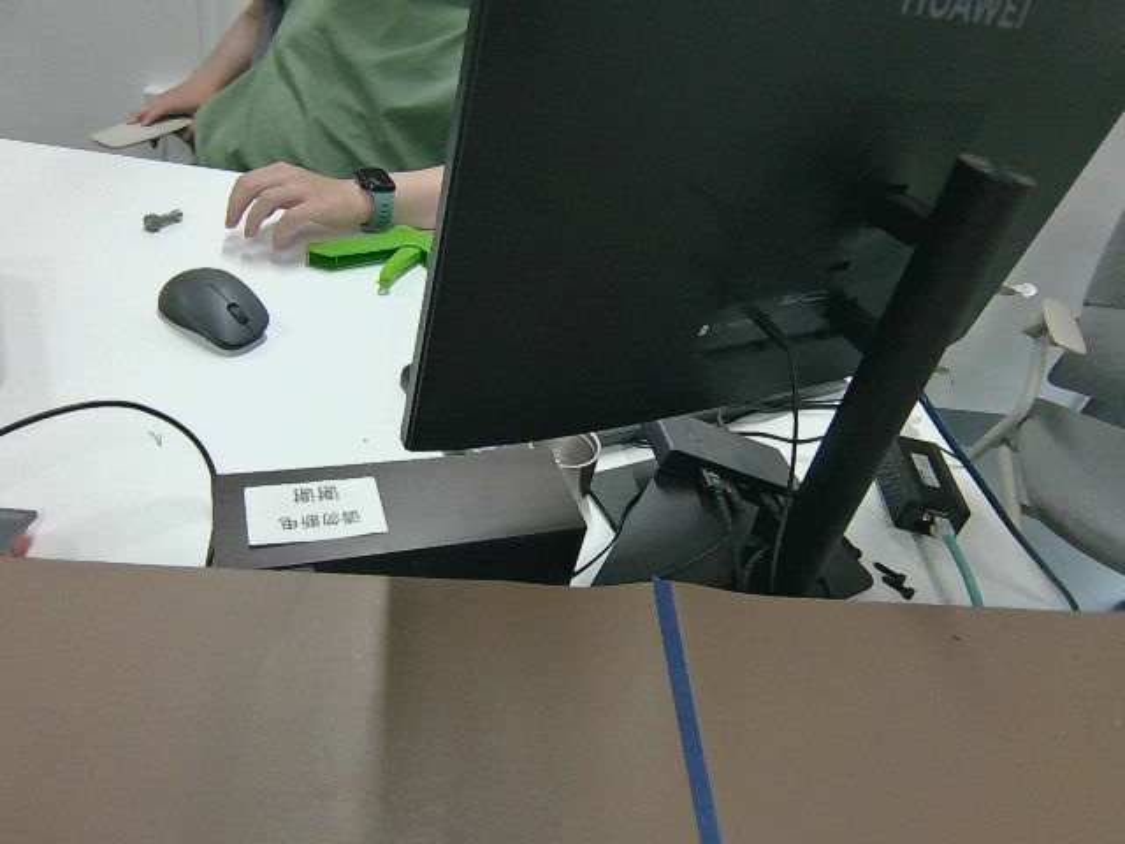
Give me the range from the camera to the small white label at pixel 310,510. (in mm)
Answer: It's roughly 495 mm from the lens.
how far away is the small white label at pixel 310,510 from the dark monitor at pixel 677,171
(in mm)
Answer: 292 mm or so.
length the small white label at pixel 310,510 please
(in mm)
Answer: Probably 79 mm.
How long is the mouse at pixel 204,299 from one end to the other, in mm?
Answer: Probably 98 mm.
